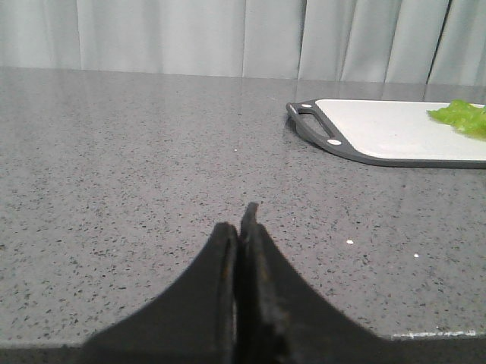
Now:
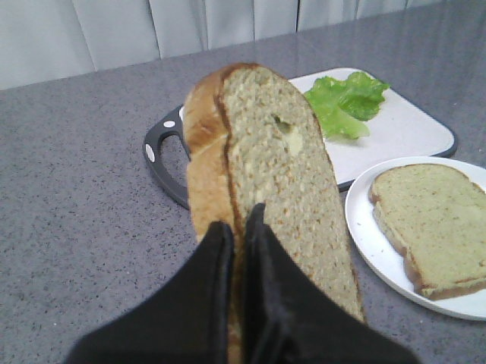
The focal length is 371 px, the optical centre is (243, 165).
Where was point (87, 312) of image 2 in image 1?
[232, 180]
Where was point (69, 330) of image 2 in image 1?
[216, 184]
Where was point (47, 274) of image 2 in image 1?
[199, 156]
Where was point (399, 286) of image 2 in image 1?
out of view
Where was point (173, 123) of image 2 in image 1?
[310, 106]
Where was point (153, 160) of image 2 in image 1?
[296, 113]
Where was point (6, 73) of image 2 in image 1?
[176, 62]
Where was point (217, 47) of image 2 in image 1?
[349, 80]
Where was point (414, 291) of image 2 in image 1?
out of view
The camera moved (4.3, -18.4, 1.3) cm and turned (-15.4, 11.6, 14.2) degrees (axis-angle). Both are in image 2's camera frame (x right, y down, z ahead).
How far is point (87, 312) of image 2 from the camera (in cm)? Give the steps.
Match in image 1: (232, 180)
Lens distortion: small
Corrected for the turn = (232, 180) rotated by (15.4, -11.6, -14.2) degrees = (146, 91)
Disparity in y = 91 - 312 = -221 px
Pixels from centre = 91 - 165 = -74 px
Depth = (focal length * move down - pixels from centre * move ahead) / disparity = (371 * (-18.4) - (-74) * 1.3) / (-221) = (-6826.4 - (-96.2)) / (-221) = -6730.2 / (-221) = 30.5 cm
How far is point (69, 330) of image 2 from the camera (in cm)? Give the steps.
Match in image 1: (216, 184)
Lens distortion: small
Corrected for the turn = (216, 184) rotated by (15.4, -11.6, -14.2) degrees = (130, 99)
Disparity in y = 99 - 330 = -231 px
Pixels from centre = 99 - 165 = -66 px
Depth = (focal length * move down - pixels from centre * move ahead) / disparity = (371 * (-18.4) - (-66) * 1.3) / (-231) = (-6826.4 - (-85.8)) / (-231) = -6740.6 / (-231) = 29.2 cm
